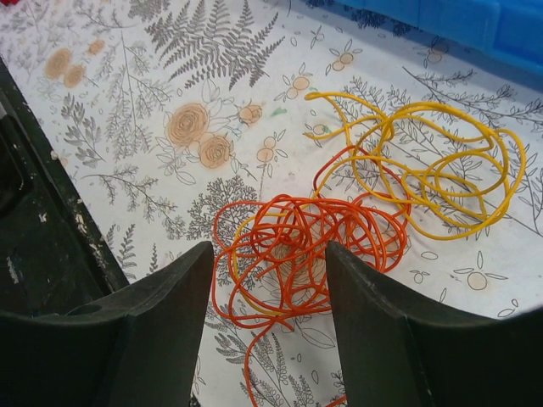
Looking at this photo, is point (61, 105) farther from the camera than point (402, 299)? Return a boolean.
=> True
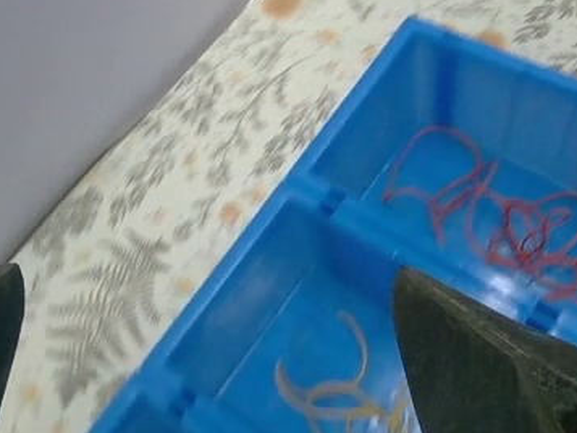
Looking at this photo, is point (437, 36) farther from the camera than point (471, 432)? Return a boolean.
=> True
